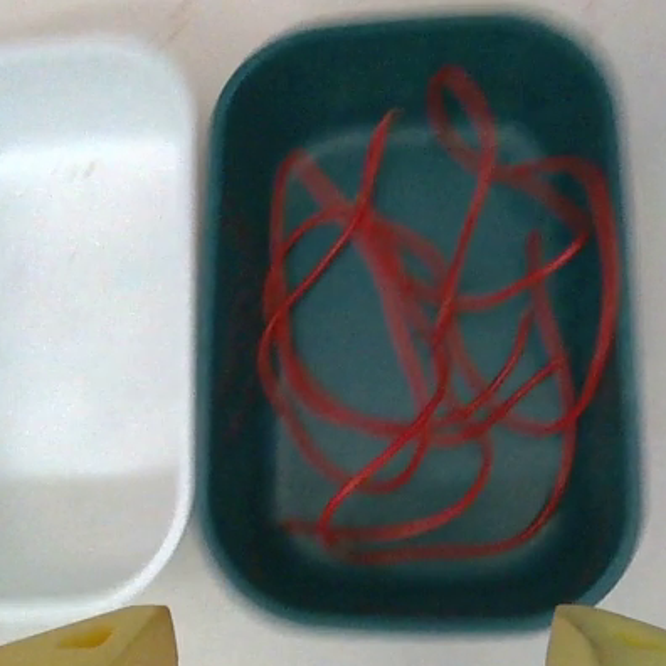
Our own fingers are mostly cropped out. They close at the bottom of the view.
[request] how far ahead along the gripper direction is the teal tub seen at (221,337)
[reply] 185 mm
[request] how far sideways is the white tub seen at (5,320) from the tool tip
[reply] left: 183 mm
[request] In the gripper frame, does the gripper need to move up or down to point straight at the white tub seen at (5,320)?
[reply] down
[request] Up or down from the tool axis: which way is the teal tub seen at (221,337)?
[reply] down
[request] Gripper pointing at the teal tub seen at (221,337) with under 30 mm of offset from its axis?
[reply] no
